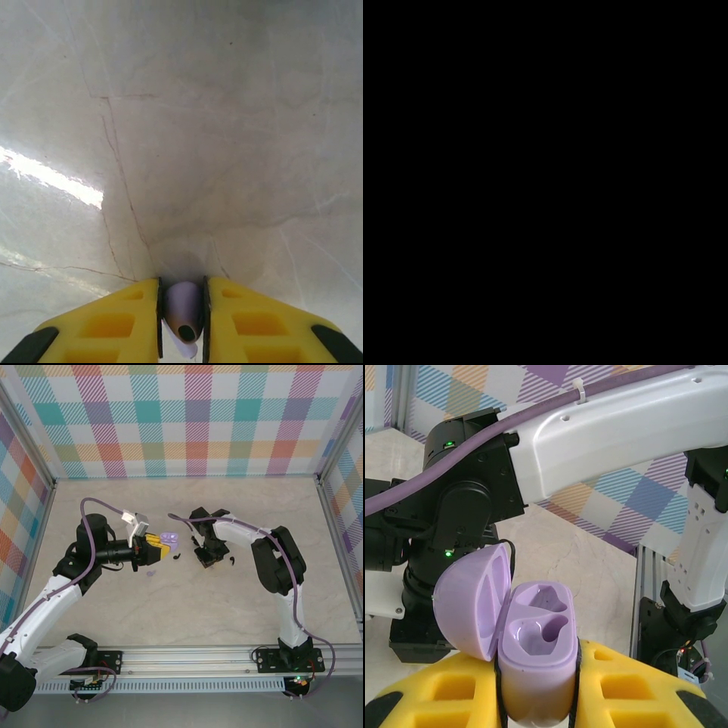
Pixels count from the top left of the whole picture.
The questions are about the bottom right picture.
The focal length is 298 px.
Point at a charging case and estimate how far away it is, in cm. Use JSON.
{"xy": [537, 661], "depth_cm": 6.6}
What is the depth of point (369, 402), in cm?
70.7
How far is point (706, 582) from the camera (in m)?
0.38
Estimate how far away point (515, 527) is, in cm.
63.9
